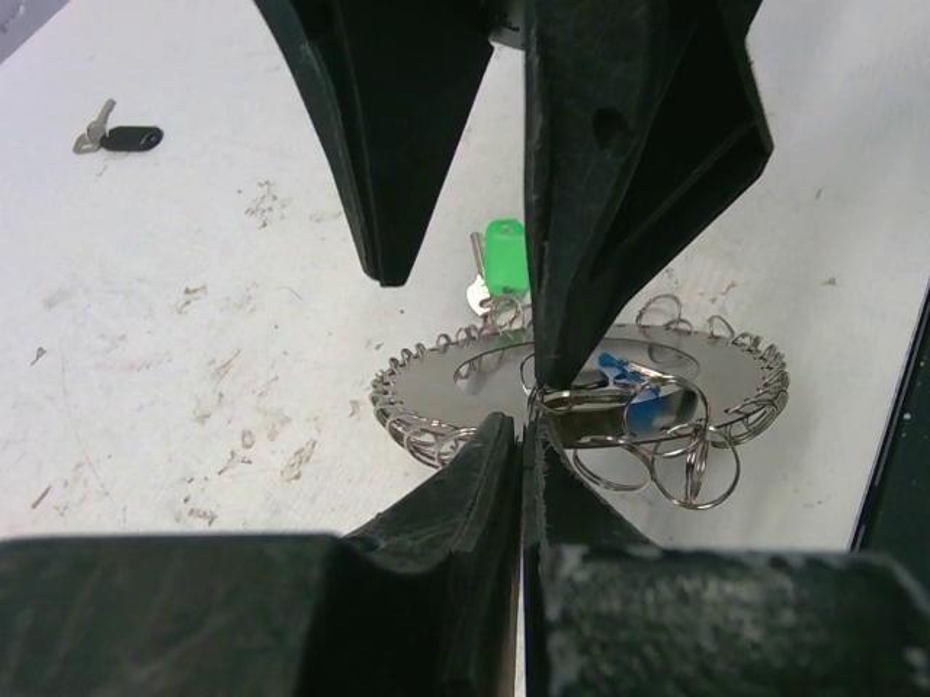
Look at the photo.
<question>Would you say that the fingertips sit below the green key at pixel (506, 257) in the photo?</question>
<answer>Yes.</answer>
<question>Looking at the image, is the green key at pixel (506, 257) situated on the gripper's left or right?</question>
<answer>For the green key at pixel (506, 257), it's left.</answer>
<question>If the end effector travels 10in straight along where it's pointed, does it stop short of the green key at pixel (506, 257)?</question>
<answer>no</answer>
